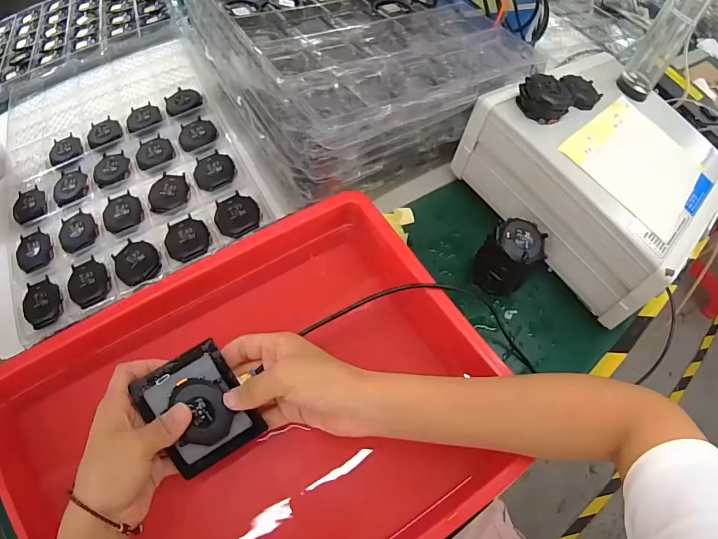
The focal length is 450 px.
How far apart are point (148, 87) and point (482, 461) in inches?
23.51

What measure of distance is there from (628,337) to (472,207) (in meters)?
0.248

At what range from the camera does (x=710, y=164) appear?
0.444 metres

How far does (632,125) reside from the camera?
0.450 meters

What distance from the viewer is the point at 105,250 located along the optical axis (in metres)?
0.406

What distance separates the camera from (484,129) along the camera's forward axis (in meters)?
0.449

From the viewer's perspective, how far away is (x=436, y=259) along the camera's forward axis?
0.491m

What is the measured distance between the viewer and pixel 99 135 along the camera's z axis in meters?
0.480

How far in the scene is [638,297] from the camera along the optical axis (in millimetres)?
386

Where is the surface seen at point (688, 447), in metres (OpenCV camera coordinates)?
(0.190, 0.116, 0.200)

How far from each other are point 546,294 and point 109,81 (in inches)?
25.71

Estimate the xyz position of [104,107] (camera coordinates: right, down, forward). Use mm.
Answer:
(-358, -202, 508)

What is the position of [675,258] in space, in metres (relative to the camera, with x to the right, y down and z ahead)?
(0.301, -0.004, 0.352)

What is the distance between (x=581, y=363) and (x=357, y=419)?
288 mm

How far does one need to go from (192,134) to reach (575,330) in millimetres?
501

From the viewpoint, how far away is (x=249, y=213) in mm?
445

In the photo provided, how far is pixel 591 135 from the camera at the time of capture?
423 mm
